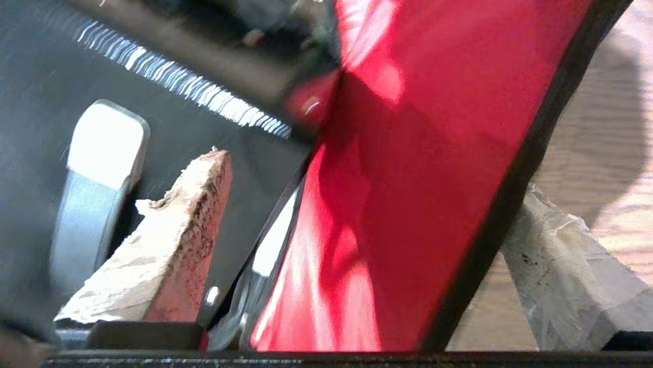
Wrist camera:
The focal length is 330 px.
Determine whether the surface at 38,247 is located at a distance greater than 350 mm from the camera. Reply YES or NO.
NO
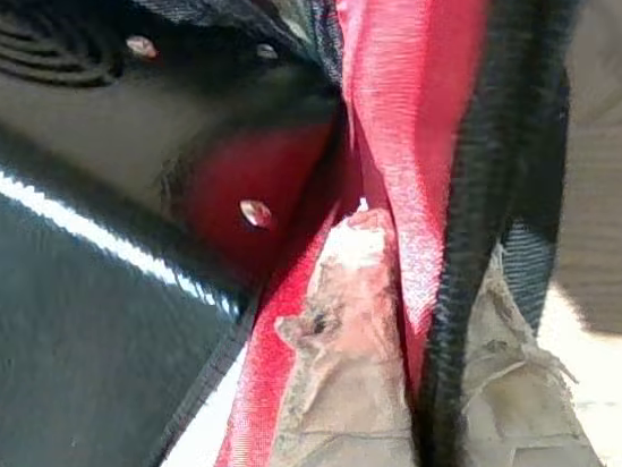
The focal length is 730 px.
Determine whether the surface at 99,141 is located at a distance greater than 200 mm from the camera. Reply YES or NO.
NO
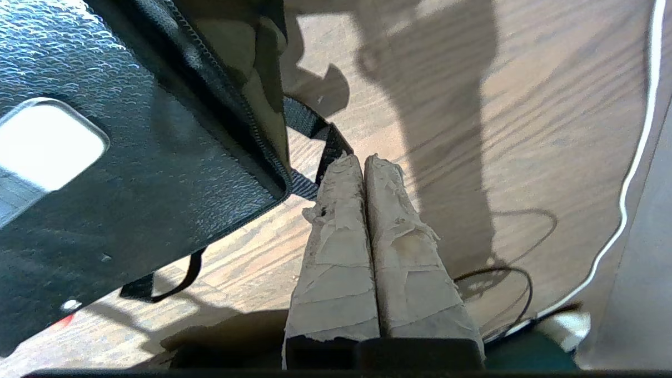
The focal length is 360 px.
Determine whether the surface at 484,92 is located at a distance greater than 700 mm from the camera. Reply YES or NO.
NO
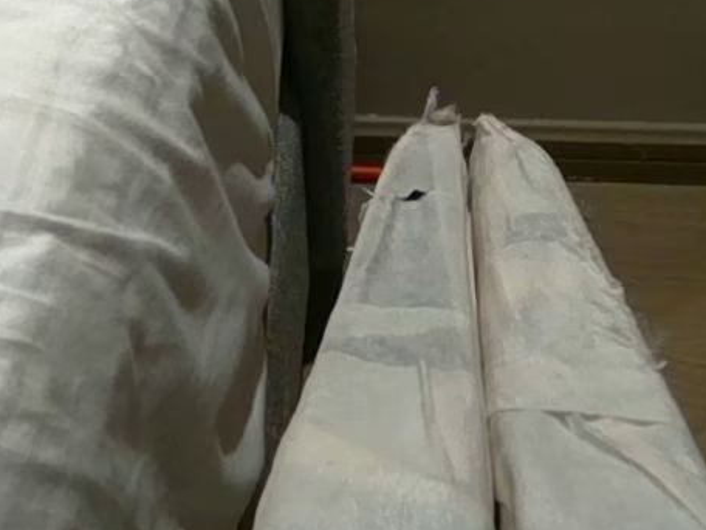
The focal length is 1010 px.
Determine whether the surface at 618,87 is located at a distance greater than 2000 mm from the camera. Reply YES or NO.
NO
